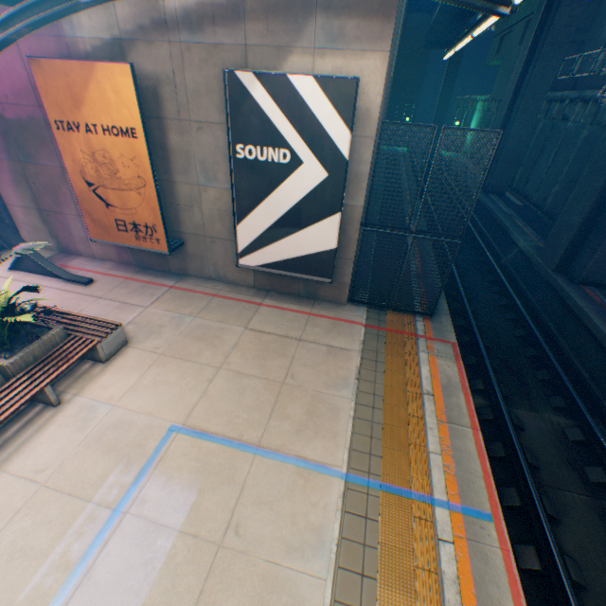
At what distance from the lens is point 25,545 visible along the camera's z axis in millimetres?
4094

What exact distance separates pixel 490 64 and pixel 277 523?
48.6m

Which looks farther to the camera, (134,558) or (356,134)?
(356,134)

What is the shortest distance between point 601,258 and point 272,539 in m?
13.8

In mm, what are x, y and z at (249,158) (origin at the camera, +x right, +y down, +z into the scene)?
(-1199, -3237, 6793)

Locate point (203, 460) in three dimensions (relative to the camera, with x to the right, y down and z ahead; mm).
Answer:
(-1704, 2689, 5168)

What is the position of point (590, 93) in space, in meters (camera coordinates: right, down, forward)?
(15.00, -10.95, 15.82)

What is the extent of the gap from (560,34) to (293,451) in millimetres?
26267

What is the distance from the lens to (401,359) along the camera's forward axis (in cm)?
752

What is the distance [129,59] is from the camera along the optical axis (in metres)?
7.07

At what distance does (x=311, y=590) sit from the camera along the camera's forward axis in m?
3.90

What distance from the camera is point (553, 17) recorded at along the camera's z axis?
56.1 feet

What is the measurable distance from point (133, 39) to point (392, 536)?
10.9 meters

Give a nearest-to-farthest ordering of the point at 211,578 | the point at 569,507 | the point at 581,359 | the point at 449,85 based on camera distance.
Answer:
the point at 211,578 → the point at 569,507 → the point at 581,359 → the point at 449,85

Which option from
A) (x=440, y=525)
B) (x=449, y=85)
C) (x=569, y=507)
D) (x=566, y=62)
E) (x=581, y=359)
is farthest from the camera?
(x=449, y=85)

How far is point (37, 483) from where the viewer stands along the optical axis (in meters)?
4.73

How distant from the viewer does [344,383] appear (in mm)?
6754

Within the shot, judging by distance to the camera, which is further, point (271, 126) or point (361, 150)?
point (361, 150)

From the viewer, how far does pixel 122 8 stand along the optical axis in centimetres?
656

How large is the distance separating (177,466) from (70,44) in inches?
384

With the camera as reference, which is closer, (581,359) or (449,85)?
(581,359)

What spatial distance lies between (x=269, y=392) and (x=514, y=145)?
24204 millimetres

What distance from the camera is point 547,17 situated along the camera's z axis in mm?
17500
